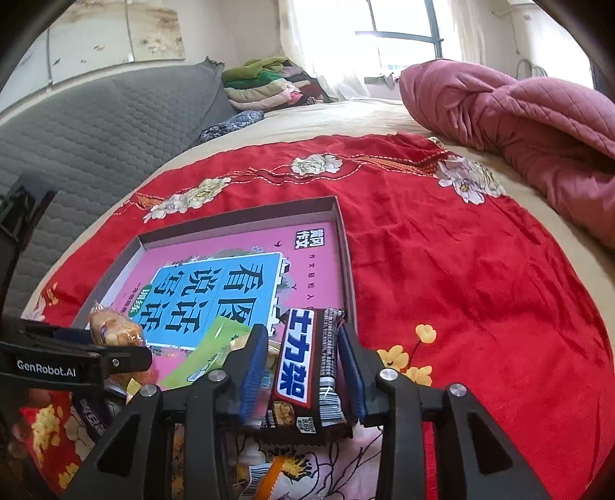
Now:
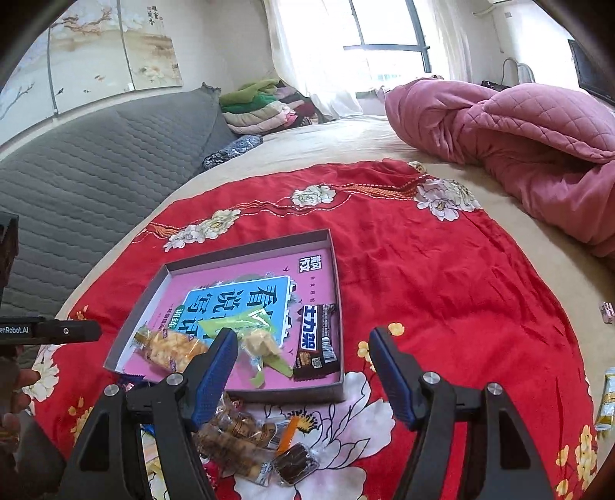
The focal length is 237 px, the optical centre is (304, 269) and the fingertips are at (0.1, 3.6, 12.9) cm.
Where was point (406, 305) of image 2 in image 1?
[437, 298]
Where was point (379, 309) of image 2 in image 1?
[403, 302]
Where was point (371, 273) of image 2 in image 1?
[391, 253]
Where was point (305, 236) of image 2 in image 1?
[304, 204]
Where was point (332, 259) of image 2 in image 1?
[338, 234]
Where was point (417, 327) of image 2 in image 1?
[450, 330]
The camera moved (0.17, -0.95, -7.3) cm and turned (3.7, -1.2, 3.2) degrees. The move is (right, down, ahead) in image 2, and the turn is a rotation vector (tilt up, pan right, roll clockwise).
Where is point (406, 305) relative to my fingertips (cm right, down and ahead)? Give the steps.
In image 1: (437, 298)
Lens distortion: too large to triangulate
Depth ≈ 23.4 cm
Right of the camera ≈ 10.8 cm
Down from the camera ≈ 3.8 cm
Offset = (right, down, depth) - fingertips = (10.8, 3.8, 23.4) - (0.1, 3.6, 12.9) = (10.7, 0.2, 10.5) cm
Between the fingers? no
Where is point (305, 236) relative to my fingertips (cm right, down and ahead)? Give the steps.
In image 1: (304, 204)
Lens distortion: too large to triangulate
Depth ≈ 33.7 cm
Right of the camera = (x - centre x) × depth / focal length = (305 - 304) × 33.7 / 237 = 0.1 cm
Down from the camera = (y - centre y) × depth / focal length = (236 - 269) × 33.7 / 237 = -4.7 cm
Offset = (right, down, depth) - fingertips = (0.1, -4.7, 33.7) - (0.1, 3.6, 12.9) = (0.0, -8.3, 20.8) cm
Between the fingers? no
